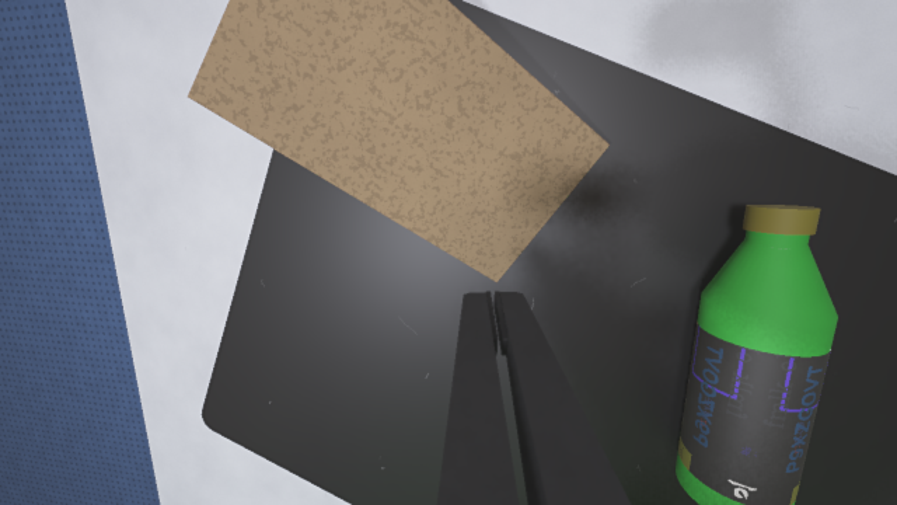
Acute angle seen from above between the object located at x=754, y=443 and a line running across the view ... 90 degrees
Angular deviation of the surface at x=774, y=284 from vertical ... 55 degrees
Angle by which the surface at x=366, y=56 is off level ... 22 degrees
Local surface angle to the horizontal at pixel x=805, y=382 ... 15 degrees
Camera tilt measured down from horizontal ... 74 degrees
